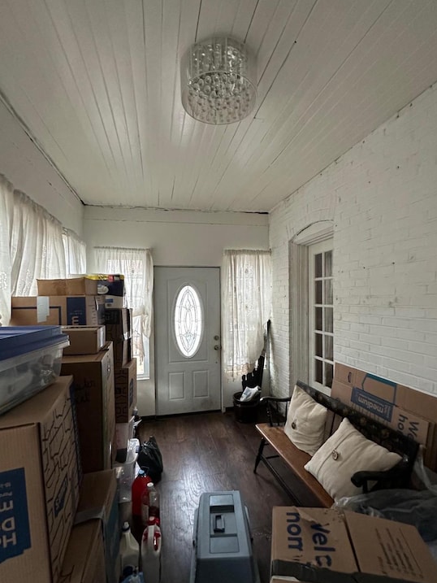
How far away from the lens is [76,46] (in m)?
1.35

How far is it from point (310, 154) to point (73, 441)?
8.44 ft

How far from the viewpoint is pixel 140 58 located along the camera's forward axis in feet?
4.66

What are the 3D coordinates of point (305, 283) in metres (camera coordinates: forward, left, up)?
(3.31, -1.05, 0.08)

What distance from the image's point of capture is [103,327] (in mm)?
1544

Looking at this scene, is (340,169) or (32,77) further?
(340,169)

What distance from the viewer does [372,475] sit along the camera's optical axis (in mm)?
1473

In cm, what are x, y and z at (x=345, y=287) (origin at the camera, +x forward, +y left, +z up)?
(237, -109, 2)

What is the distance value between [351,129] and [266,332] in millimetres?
2514

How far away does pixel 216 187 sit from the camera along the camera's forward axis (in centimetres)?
308

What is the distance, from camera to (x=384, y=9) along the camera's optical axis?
1191mm

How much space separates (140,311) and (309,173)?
2.49 m

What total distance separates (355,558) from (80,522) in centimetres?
88

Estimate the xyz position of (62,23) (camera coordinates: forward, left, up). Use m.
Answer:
(1.24, 0.66, 1.12)

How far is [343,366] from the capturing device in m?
2.33

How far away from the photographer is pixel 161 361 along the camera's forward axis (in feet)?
12.2

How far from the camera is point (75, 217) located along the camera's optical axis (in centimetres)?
321

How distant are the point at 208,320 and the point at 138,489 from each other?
2361 millimetres

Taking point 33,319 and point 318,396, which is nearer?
point 33,319

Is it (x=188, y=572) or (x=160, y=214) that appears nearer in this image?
(x=188, y=572)

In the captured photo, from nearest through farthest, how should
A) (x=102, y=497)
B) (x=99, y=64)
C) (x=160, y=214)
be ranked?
(x=102, y=497), (x=99, y=64), (x=160, y=214)

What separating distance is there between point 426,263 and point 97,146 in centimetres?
245

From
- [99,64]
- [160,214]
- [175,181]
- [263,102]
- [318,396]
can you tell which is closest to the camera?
[99,64]
